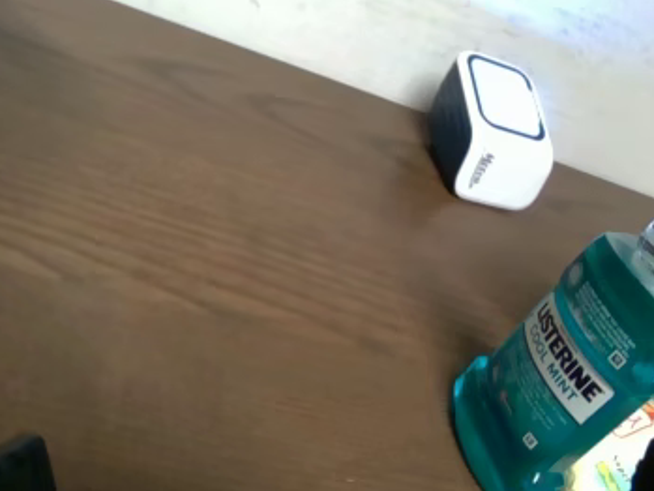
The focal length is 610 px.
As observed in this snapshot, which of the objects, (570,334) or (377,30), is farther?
(377,30)

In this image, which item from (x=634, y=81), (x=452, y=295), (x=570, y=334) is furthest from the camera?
(x=634, y=81)

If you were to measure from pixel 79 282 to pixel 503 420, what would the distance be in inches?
8.57

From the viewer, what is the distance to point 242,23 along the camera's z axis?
570 millimetres

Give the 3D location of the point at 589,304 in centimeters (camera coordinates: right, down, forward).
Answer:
(11.0, 2.5, 25.1)

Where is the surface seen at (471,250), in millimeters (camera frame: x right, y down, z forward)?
(112, 4, 471)

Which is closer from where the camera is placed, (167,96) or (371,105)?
(167,96)

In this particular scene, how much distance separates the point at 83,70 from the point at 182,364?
0.265 m

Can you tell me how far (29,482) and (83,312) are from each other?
214 millimetres

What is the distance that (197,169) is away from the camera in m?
0.411

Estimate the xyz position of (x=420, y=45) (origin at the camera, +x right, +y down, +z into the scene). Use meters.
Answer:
(0.092, -0.194, 0.594)

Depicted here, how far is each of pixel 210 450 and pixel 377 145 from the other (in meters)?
0.344

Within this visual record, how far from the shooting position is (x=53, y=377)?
0.260 metres

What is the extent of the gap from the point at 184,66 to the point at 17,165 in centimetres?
20.3

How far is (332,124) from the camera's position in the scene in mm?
538

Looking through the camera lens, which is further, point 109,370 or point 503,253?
point 503,253

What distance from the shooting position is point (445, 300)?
0.409 metres

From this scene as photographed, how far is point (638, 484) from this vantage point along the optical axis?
93 mm

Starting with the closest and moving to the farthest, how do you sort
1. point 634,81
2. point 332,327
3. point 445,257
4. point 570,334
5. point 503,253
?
point 570,334, point 332,327, point 445,257, point 503,253, point 634,81

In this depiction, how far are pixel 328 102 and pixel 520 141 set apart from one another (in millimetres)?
177

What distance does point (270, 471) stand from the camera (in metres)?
0.265

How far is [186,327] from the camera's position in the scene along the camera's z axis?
308 millimetres

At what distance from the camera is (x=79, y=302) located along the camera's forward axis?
0.294m
